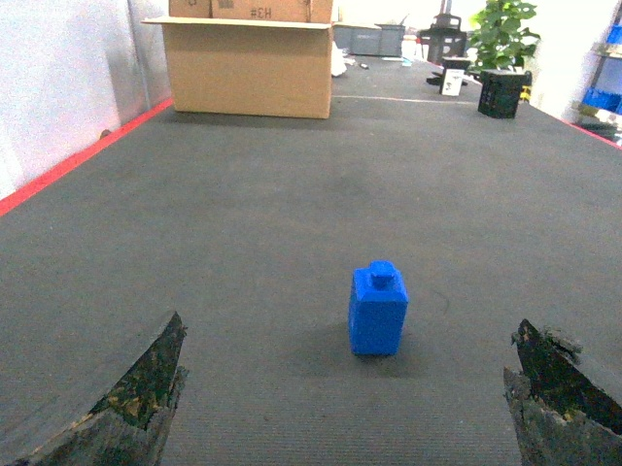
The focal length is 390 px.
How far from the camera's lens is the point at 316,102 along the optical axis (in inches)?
44.08

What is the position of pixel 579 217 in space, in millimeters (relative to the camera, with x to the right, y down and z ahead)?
(439, -43, 661)

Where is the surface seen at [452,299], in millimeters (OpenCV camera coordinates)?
(153, 65, 454)

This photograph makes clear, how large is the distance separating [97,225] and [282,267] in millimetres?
292

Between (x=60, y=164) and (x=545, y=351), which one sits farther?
(x=60, y=164)

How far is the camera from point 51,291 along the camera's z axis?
17.30 inches

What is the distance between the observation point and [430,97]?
5.074 feet

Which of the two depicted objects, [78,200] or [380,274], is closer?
[380,274]

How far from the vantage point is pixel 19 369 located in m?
0.35

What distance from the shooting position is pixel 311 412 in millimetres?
325

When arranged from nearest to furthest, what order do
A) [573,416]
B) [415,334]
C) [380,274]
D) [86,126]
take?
1. [573,416]
2. [380,274]
3. [415,334]
4. [86,126]

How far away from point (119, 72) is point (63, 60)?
22.9 centimetres

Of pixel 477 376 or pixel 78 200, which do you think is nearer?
pixel 477 376

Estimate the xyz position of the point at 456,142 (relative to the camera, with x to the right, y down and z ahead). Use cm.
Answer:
(35.3, -26.3, 101.3)

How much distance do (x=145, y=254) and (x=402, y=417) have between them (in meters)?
0.37

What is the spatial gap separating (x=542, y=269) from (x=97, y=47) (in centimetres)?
102.8

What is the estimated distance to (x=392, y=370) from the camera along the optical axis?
1.190 ft

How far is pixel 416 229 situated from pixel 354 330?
281 mm

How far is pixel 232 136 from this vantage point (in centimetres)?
97.3

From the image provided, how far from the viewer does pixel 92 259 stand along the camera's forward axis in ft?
1.63

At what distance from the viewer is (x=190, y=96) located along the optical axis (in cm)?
112.3

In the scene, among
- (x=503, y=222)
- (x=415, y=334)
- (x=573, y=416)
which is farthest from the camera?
(x=503, y=222)

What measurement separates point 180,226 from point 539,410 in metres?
0.56
